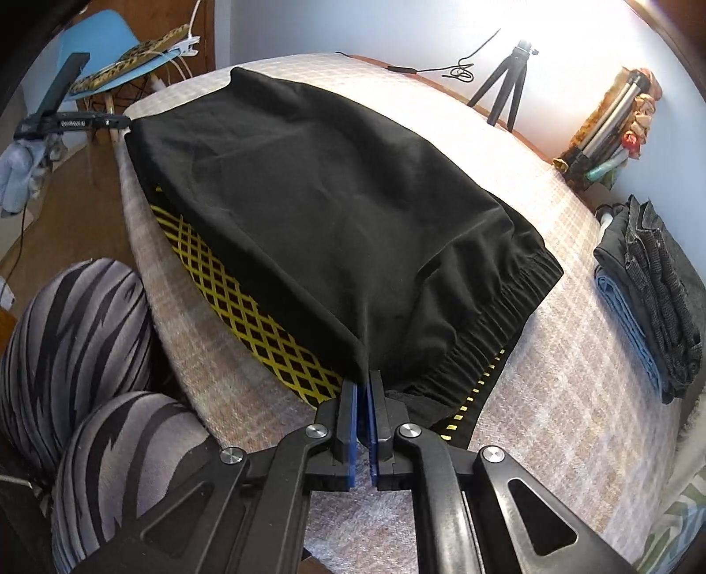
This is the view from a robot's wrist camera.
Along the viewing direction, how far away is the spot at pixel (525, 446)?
15.5 centimetres
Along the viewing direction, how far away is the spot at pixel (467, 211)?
19.1 centimetres
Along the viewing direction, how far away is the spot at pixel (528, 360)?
18.4 centimetres
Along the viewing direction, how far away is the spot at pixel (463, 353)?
14.8 centimetres
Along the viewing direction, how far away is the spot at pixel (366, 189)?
20.2 centimetres
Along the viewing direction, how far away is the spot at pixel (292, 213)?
18.4 centimetres
